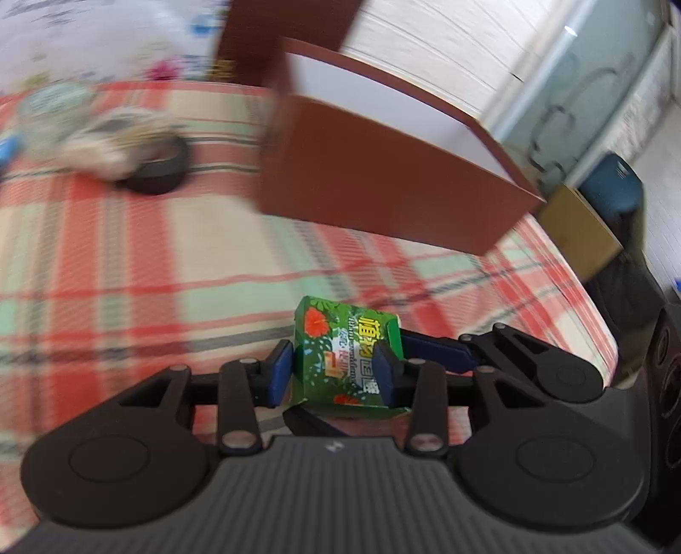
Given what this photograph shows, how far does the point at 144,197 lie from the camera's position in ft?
0.647

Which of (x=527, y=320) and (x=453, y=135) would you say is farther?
(x=453, y=135)

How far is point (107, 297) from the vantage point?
0.472 feet

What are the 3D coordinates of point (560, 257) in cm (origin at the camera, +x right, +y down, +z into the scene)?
(44.4, -3.2, 49.7)

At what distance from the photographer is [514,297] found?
322 mm

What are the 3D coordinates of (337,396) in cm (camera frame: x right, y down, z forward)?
(0.3, 5.1, 12.5)

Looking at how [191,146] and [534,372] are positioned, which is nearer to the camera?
[534,372]

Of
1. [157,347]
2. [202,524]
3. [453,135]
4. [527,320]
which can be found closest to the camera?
[202,524]

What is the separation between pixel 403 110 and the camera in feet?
1.183

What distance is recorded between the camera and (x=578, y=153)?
1052 millimetres

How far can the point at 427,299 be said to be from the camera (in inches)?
10.00

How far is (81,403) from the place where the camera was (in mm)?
105

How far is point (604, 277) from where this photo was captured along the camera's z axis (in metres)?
1.183

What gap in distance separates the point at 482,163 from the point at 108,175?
0.416 meters

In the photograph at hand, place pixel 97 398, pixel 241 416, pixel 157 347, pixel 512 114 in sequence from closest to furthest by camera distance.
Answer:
pixel 241 416, pixel 97 398, pixel 157 347, pixel 512 114

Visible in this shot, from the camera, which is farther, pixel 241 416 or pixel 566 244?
pixel 566 244

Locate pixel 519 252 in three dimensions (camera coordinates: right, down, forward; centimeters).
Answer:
(28.3, -3.2, 41.8)

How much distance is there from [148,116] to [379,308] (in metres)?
0.225

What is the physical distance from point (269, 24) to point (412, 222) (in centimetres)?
34.6

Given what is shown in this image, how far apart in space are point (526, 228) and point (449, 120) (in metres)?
0.269

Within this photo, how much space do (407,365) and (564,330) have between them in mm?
362

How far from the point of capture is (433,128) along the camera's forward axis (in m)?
0.382

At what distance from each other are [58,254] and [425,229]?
0.986ft
